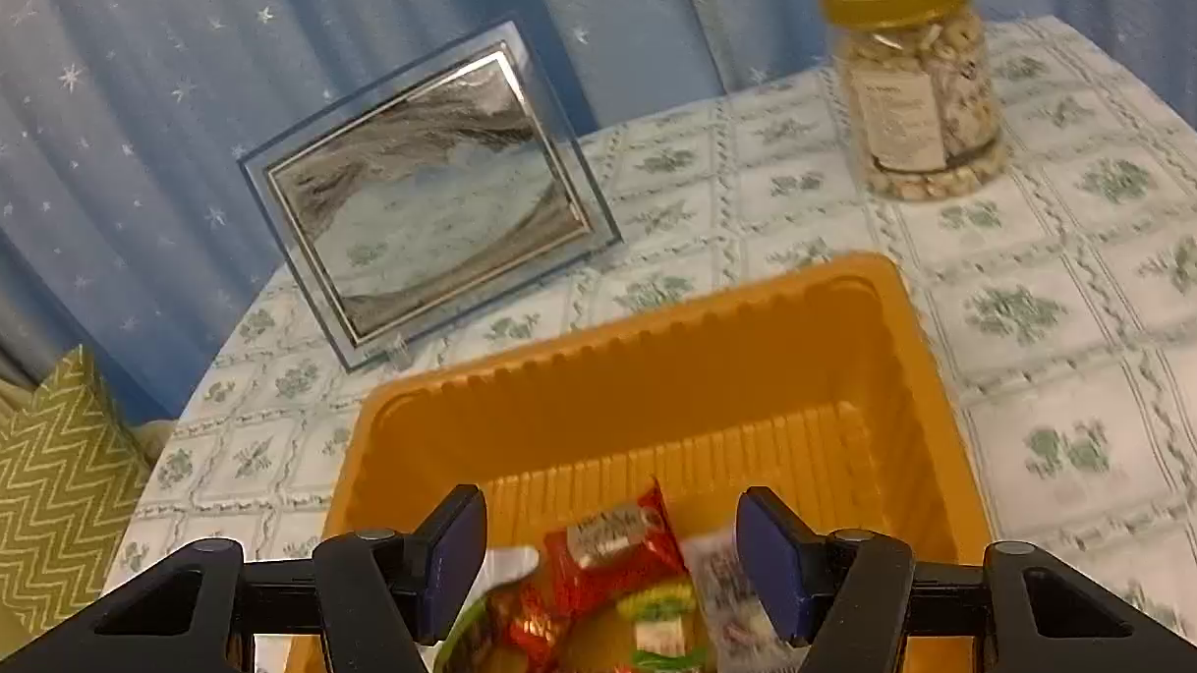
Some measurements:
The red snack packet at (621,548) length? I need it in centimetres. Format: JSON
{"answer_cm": 5.4}
